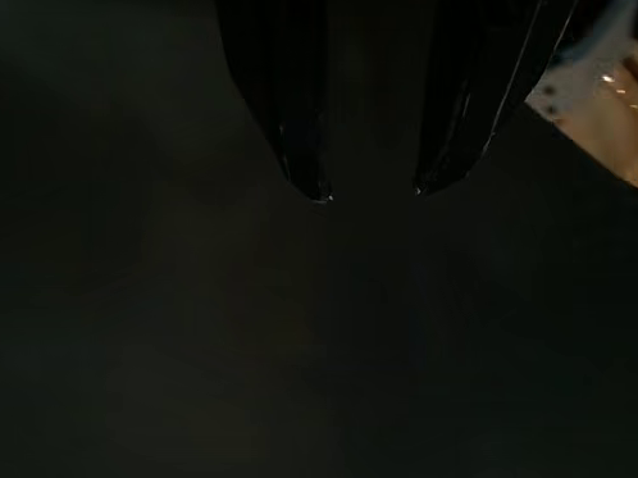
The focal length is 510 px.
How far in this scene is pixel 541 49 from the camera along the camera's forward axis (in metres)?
0.07

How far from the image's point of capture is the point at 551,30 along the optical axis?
63 mm

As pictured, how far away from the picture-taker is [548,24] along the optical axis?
62mm

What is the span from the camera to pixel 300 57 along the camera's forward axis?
0.07 m

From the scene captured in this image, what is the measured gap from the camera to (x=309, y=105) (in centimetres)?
7.7

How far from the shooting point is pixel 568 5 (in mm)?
60

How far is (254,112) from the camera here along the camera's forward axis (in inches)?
3.12

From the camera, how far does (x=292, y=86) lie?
0.07m

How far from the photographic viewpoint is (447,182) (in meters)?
0.10
